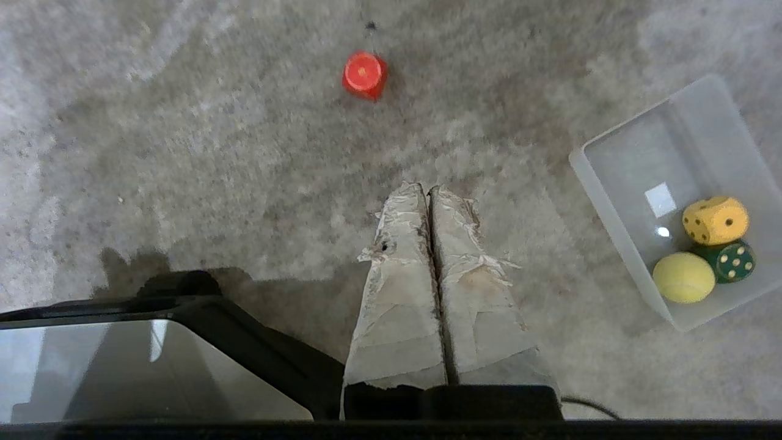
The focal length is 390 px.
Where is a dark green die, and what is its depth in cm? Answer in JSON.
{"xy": [731, 260], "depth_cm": 49.3}
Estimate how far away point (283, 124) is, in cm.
57.6
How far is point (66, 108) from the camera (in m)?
0.600
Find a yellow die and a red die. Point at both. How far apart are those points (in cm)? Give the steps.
Yellow die: pixel (715, 220), depth ≈ 48.9 cm
Red die: pixel (365, 74), depth ≈ 51.3 cm
Offset across the image ≈ 48.3 cm
Depth offset = 51.3 - 48.9 = 2.4 cm
Total distance = sqrt(offset across the image^2 + depth offset^2) = sqrt(48.3^2 + 2.4^2) = 48.4 cm
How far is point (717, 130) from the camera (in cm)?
49.6
